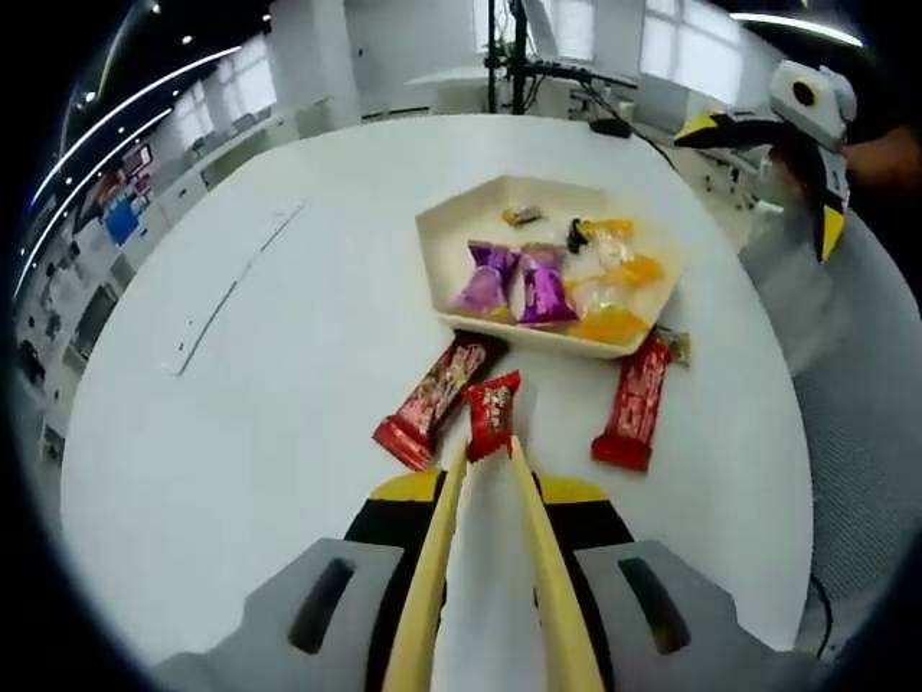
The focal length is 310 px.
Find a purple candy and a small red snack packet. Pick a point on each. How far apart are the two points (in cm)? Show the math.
Purple candy: pixel (549, 309), depth ≈ 18.9 cm
Small red snack packet: pixel (491, 397), depth ≈ 14.9 cm
Offset across the image ≈ 6.1 cm
Depth offset = 18.9 − 14.9 = 4.0 cm
Straight-line distance = √(offset across the image² + depth offset²) = √(6.1² + 4.0²) = 7.3 cm
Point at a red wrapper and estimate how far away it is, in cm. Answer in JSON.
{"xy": [623, 446], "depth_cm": 14.7}
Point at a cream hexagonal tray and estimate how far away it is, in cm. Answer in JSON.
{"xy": [466, 216], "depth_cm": 26.6}
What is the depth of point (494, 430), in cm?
14.1
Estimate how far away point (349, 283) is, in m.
0.242
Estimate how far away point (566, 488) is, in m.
0.087
